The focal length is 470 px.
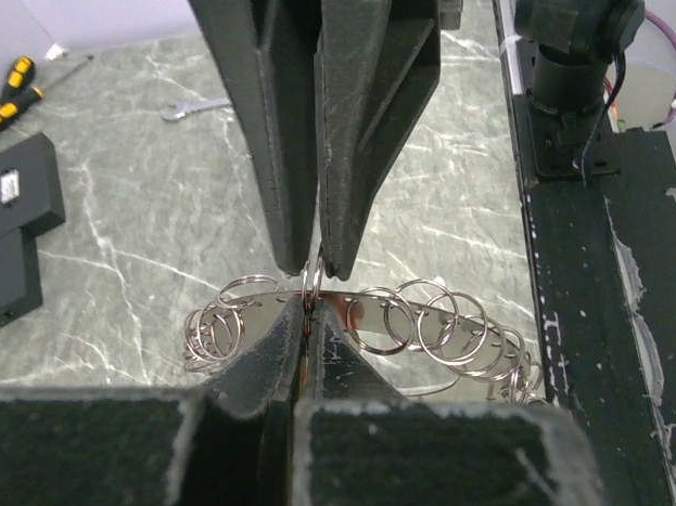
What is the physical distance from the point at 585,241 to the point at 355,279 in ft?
0.634

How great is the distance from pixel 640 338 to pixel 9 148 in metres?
0.725

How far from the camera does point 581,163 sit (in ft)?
1.320

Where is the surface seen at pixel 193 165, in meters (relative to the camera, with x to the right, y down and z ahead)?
(-0.168, -0.102, 0.542)

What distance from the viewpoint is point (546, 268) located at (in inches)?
15.01

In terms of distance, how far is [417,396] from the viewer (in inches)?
13.93

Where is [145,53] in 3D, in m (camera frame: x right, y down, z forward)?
(-0.288, -0.299, 0.694)

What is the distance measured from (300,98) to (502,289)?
11.74 inches

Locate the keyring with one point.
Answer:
(367, 313)

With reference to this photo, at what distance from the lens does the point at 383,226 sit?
1.441ft

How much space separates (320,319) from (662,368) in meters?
0.310

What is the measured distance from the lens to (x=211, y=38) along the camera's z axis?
4.45 inches

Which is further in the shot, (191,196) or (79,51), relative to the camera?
(79,51)

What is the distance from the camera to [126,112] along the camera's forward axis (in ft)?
2.060

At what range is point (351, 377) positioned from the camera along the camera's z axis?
0.085 metres

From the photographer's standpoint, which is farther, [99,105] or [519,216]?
[99,105]

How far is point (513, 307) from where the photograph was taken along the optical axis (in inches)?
14.68

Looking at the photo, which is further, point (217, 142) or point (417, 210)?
point (217, 142)
